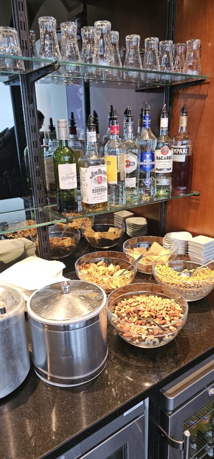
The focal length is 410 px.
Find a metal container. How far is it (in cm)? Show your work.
Location: (68, 331)
Edge pixels: (67, 386), (69, 280)
Size in the image = sqrt((69 - 67)^2 + (386 - 280)^2) = 106 px
Real size ≈ 26.1 cm
Depth = focal length * real size / size in the image = 410 * 26.1 / 106 = 101.0 cm
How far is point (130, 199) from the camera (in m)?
1.475
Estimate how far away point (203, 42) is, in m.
1.455
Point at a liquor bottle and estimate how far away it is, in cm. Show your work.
Location: (115, 164)
Edge pixels: (114, 108), (117, 205)
Size in the image = sqrt((117 - 114)^2 + (205 - 108)^2) = 97 px
Real size ≈ 31.9 cm
Depth = focal length * real size / size in the image = 410 * 31.9 / 97 = 134.8 cm
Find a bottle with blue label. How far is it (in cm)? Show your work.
Location: (147, 157)
Edge pixels: (146, 102), (147, 199)
Size in the image = sqrt((147 - 146)^2 + (199 - 102)^2) = 97 px
Real size ≈ 35.5 cm
Depth = focal length * real size / size in the image = 410 * 35.5 / 97 = 150.1 cm
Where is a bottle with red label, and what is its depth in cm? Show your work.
Location: (131, 160)
Edge pixels: (129, 106), (133, 202)
Size in the image = sqrt((133 - 129)^2 + (202 - 106)^2) = 96 px
Real size ≈ 33.3 cm
Depth = focal length * real size / size in the image = 410 * 33.3 / 96 = 142.2 cm
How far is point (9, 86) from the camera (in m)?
1.301
